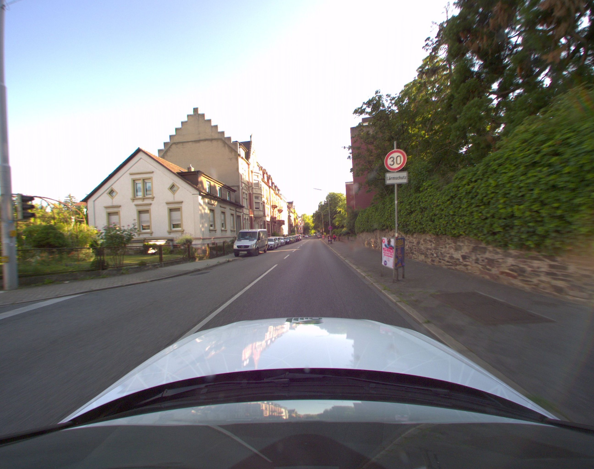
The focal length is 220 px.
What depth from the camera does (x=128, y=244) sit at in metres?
10.5

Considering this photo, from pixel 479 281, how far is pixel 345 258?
304 inches

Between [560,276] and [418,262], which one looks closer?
[560,276]

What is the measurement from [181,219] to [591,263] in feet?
75.8

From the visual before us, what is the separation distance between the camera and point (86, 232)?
46.5 feet

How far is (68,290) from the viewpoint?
7.42 meters

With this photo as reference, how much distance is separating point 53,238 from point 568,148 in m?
16.9

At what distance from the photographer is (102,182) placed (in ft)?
67.8

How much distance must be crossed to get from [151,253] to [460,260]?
20.3m

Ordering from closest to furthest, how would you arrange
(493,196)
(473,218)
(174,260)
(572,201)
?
(572,201), (493,196), (473,218), (174,260)

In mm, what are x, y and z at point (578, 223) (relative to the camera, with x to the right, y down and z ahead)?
(4338, -146, 3481)

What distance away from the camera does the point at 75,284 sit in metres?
8.15

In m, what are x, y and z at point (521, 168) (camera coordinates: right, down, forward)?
(4.30, -1.24, 4.34)

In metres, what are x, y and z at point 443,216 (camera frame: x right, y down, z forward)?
(4.58, -0.53, 7.14)

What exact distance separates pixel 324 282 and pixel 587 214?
5.57 m

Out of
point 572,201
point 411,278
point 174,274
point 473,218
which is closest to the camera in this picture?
point 572,201

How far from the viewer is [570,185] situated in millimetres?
3511

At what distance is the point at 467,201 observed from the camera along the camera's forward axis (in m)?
5.94

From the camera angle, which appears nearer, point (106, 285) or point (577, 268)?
point (577, 268)

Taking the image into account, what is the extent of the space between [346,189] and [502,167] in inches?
2123

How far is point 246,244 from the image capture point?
720 inches

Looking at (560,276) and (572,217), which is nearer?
(572,217)

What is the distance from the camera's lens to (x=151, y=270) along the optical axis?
1113 cm
